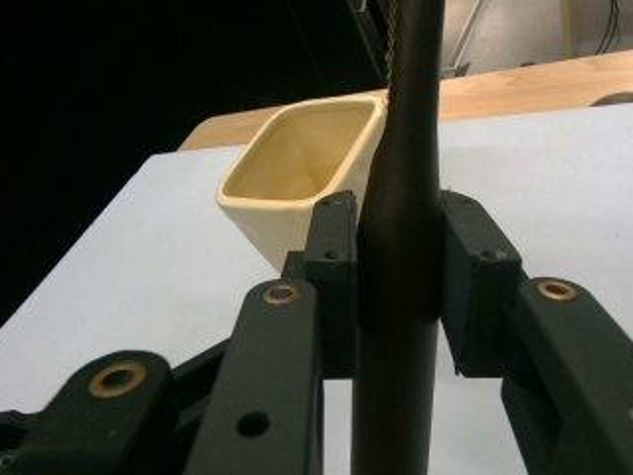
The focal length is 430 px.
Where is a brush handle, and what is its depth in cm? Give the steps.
Position in the image: (400, 149)
Endpoints: (358, 236), (441, 239)
Size in the image = √((441 − 358)² + (239 − 236)²) = 83 px
Real size ≈ 1.8 cm
Depth = focal length × real size / size in the image = 430 × 1.8 / 83 = 9.3 cm
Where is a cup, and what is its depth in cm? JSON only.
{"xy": [301, 187], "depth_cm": 28.2}
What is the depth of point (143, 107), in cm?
120.9
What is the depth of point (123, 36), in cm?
114.2
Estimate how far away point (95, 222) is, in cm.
53.1
